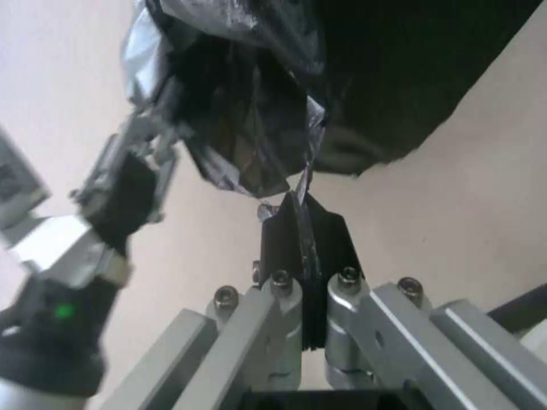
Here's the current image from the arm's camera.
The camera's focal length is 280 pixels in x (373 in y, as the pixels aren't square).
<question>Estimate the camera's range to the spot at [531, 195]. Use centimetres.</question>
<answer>37.0 cm or so.</answer>
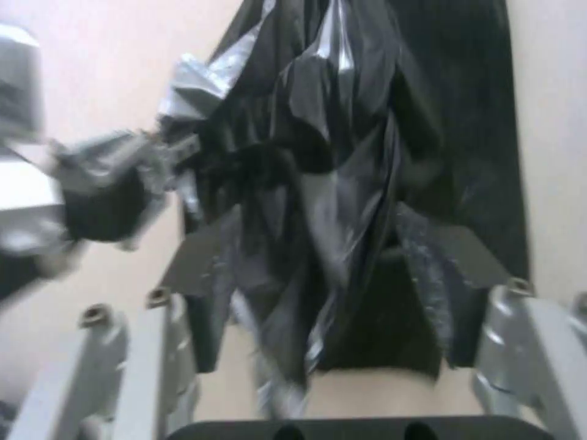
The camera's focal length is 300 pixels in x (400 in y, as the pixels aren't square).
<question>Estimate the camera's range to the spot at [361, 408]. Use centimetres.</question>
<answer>43.9 cm or so.</answer>
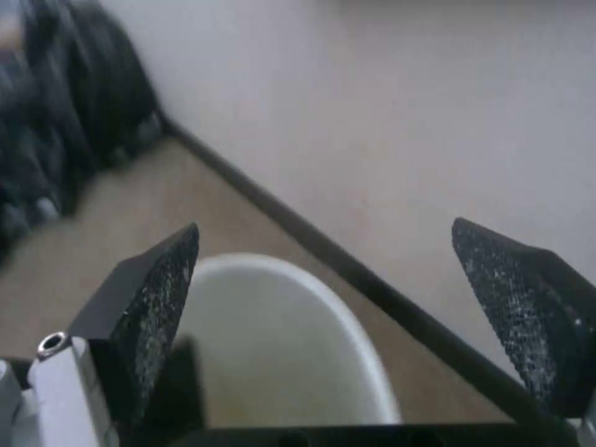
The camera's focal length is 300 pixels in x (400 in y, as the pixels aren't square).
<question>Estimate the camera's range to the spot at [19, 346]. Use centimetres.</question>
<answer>57.4 cm or so.</answer>
